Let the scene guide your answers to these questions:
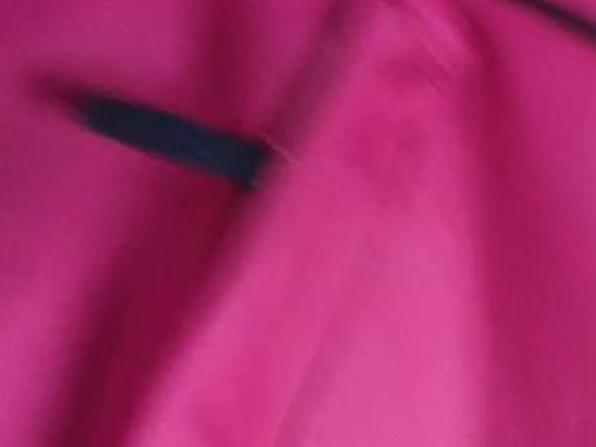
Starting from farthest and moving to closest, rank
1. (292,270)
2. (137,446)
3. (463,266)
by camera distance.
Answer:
(463,266)
(292,270)
(137,446)

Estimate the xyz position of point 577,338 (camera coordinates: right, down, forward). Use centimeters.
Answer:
(8.4, 3.5, 18.6)

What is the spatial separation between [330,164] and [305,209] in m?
0.014

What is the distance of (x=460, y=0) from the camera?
0.622ft

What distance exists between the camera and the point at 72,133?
156 mm

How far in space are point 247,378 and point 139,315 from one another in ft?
0.109

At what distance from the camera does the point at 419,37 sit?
0.187 m

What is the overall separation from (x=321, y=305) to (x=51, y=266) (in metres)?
0.074

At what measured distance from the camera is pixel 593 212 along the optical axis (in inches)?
7.06

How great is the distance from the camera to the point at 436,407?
0.201m

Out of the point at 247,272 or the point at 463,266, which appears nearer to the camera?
the point at 247,272

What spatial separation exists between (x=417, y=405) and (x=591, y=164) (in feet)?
0.298

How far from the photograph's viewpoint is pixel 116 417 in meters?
0.158

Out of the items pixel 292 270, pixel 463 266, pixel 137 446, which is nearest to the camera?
pixel 137 446

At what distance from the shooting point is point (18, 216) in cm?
15.1

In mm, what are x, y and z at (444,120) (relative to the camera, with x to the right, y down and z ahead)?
(44, -31, 196)

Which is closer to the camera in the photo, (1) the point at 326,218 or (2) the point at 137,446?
(2) the point at 137,446

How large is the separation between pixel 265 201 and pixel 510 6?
0.095 m

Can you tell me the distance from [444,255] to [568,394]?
2.32 inches

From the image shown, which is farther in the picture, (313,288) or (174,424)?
(313,288)

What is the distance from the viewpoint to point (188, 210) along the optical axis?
0.544ft

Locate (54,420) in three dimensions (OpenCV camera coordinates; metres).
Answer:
(-0.062, 0.051, 0.157)

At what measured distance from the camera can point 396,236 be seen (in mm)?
194
